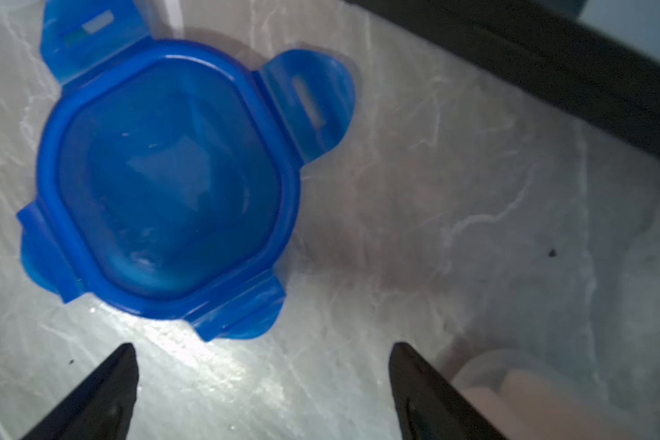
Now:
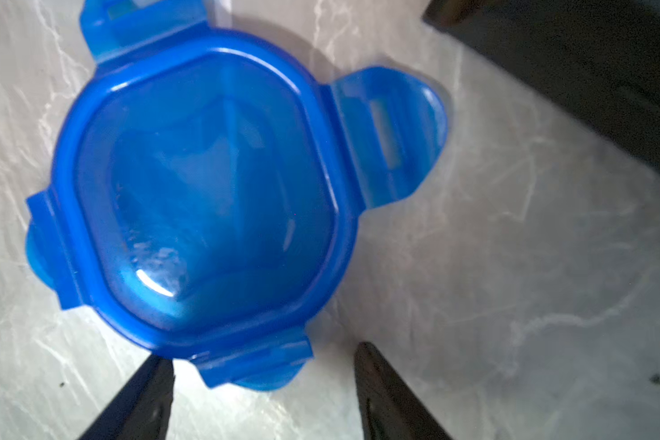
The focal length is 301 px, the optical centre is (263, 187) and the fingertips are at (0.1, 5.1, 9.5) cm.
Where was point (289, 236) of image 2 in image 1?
[246, 198]
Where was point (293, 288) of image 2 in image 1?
[257, 239]
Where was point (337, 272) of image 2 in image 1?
[291, 219]
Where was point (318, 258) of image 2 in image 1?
[273, 211]
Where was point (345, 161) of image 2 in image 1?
[281, 129]
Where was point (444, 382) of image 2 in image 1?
[398, 289]
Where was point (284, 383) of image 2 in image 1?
[270, 325]
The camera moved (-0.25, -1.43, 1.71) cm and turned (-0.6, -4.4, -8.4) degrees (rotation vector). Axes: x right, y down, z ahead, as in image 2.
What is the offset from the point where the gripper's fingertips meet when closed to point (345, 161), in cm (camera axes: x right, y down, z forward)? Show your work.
Same point in image 1: (281, 129)
Lens distortion: small, but non-square pixels can throw off triangulation
Depth ≈ 8.1 cm
Right of the camera = (x - centre x) * depth / focal length = (345 - 263) * 8.1 / 301 = 2.2 cm
Down from the camera = (y - centre y) * depth / focal length = (161 - 187) * 8.1 / 301 = -0.7 cm
Offset = (right, down, depth) - fingertips = (2.2, -0.7, 8.1) - (0.1, 5.1, 9.5) = (2.1, -5.8, -1.4) cm
If I closed now, would that point be between the fingertips? no
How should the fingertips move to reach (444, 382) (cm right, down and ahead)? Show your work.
Same point in image 1: (398, 289)
Lens distortion: small
Without the rotation = (398, 289) rotated by (0.6, 4.4, 8.4) degrees = (409, 310)
Parallax in y = 310 - 382 = -72 px
Pixels from centre = 310 - 187 = 123 px
Depth = (focal length * move down - pixels from centre * move ahead) / parallax = (301 * (-1.43) - 123 * 1.71) / (-72) = (-430.43 - 210.33) / (-72) = -640.76 / (-72) = 8.9 cm
Right of the camera ≈ 5.4 cm
Down from the camera ≈ 5.4 cm
Offset = (right, down, depth) - fingertips = (5.4, 5.4, 8.9) - (0.1, 5.1, 9.5) = (5.3, 0.3, -0.6) cm
If I closed now, would that point be between the fingertips? no
